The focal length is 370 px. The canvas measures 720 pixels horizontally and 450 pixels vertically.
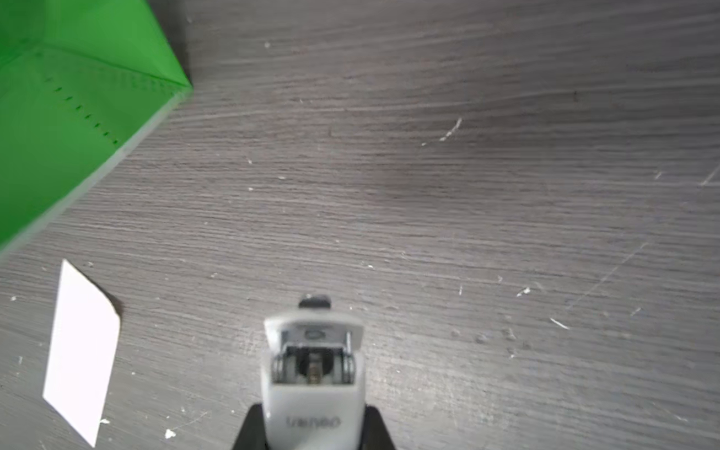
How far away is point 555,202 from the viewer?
159 mm

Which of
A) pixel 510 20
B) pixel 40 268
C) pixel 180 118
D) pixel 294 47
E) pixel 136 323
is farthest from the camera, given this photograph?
pixel 40 268

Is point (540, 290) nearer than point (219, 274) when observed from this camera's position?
Yes

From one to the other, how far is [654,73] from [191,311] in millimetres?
258

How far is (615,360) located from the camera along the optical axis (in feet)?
0.535

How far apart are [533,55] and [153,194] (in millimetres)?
222

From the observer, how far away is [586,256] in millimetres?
159

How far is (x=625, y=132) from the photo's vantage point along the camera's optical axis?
0.483 ft

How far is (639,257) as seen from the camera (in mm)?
154

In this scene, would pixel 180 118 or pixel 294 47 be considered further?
pixel 180 118

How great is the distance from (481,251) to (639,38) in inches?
3.61

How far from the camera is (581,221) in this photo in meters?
0.157

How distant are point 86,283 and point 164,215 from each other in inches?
4.03

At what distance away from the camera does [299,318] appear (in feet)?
0.270

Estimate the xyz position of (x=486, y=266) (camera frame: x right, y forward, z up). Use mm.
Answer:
(55, 172, -17)

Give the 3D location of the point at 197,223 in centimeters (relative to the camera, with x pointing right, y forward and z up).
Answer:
(-10.2, 22.2, 0.1)

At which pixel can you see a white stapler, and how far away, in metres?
(312,382), 0.079 metres

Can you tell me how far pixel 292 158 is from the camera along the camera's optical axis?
192mm
